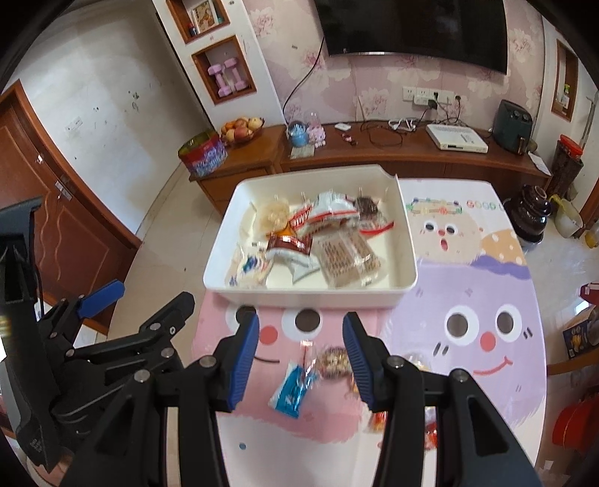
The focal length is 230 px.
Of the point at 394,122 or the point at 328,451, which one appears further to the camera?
the point at 394,122

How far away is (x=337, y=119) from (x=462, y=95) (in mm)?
830

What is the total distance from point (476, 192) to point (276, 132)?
3.358ft

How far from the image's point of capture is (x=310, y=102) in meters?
1.123

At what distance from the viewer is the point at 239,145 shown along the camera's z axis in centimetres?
110.8

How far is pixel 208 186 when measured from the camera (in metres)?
1.126

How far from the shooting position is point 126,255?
162.9 cm

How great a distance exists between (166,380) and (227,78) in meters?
1.453

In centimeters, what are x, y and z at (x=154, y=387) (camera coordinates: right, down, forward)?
(-5.2, 4.6, 6.0)

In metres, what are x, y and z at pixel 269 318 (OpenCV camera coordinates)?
(-0.050, 0.100, 0.366)

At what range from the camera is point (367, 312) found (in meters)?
0.331

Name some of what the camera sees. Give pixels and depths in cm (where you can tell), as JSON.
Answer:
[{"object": "cartoon-print mat", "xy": [488, 390]}, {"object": "nut bar", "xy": [333, 359], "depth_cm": 28.0}, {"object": "white bin", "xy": [406, 258], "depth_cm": 30.3}, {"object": "brown packet", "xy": [290, 244], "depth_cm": 38.6}, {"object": "blue packet", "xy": [293, 387], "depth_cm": 27.9}, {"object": "red-edged wrapper", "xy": [369, 209], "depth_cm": 39.9}]

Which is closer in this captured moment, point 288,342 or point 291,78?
point 288,342

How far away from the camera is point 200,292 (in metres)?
1.248

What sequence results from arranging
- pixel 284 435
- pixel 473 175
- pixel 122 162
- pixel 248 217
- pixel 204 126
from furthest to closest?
pixel 204 126, pixel 122 162, pixel 473 175, pixel 248 217, pixel 284 435

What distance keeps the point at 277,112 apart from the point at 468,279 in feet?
4.101

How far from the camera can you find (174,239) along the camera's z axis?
157.1 centimetres

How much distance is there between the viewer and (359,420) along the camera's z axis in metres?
0.249
